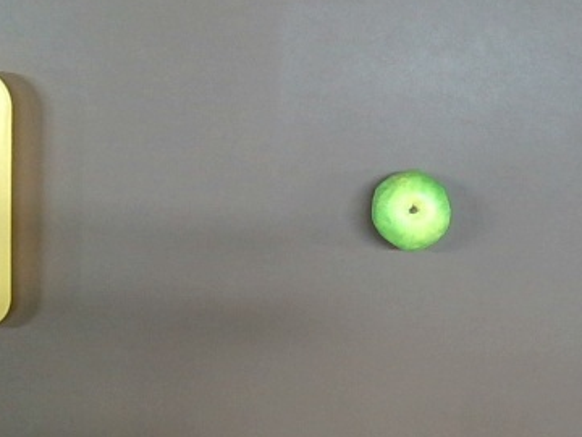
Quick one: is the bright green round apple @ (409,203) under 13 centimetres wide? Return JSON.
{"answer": true}

